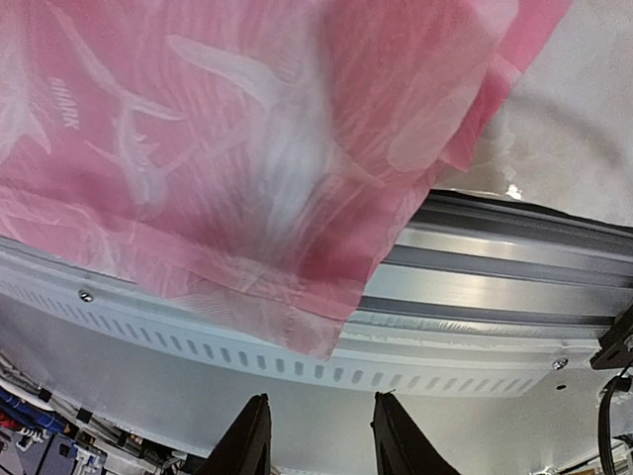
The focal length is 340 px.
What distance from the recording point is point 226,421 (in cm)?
27.9

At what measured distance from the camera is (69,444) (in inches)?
74.04

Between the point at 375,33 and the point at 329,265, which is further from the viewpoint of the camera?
the point at 329,265

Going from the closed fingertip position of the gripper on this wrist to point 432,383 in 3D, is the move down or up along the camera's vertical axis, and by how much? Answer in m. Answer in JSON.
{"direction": "down", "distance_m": 0.033}

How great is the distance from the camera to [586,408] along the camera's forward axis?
7.85 inches

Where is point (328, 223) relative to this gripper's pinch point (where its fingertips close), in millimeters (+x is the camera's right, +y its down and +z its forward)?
(2, -57, 20)

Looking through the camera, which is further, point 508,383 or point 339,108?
point 508,383

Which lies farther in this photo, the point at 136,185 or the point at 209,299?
the point at 209,299

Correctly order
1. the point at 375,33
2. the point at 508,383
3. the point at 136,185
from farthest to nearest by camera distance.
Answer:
the point at 508,383 → the point at 136,185 → the point at 375,33

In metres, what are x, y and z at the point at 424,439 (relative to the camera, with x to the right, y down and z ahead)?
(0.025, 0.047, 0.066)

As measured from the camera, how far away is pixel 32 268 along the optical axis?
169 mm

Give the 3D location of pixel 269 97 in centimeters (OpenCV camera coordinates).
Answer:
(-1.4, -3.9, 8.9)

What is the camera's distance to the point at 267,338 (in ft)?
0.512

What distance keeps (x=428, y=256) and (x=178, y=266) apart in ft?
0.332

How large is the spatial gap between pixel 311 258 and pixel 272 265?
15mm

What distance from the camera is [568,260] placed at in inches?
4.29

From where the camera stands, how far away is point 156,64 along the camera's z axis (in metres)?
0.084

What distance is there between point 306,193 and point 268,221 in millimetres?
18

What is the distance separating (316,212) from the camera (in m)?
0.112

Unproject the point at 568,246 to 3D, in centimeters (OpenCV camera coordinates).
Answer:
(9.6, 0.4, 10.5)

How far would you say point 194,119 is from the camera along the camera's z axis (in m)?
0.095

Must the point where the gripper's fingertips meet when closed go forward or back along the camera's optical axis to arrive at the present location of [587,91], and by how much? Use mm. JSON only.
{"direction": "back", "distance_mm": 23}

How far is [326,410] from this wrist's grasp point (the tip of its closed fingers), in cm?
14.6

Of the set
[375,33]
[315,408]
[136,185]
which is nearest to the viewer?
[375,33]

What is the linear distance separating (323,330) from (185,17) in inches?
5.08

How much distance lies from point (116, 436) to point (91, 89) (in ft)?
2.424
